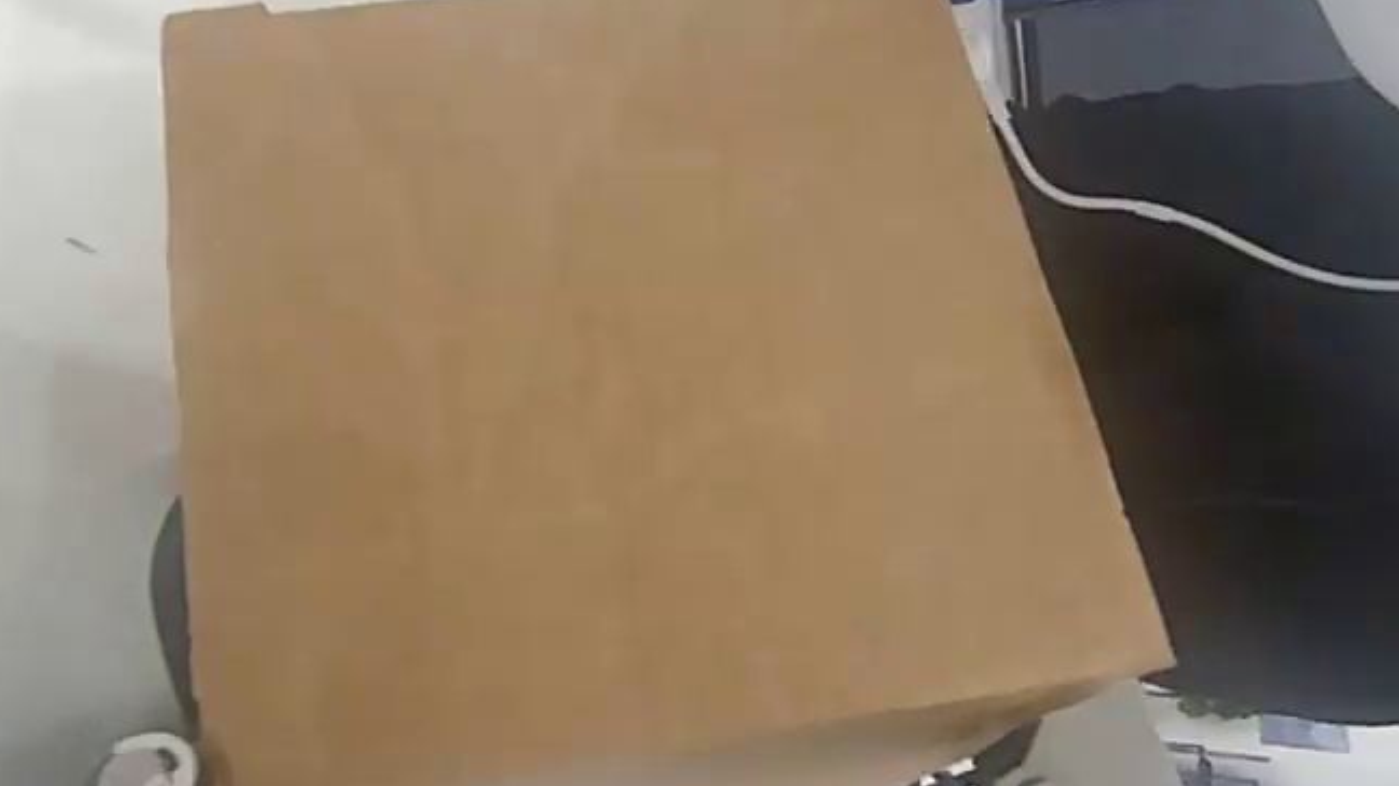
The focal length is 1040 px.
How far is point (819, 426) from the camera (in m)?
0.089
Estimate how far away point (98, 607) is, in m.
0.098
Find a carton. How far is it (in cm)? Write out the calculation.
Pixel: (614, 374)
Opposite edges: (180, 454), (1071, 355)
Span in pixels = √((1071 − 180)² + (454 − 355)²) = 896 px
Physical span ≈ 7.9 cm
Distance = focal length × physical span / span in pixels = 1040 × 7.9 / 896 = 9.2 cm
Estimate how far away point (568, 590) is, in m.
0.085
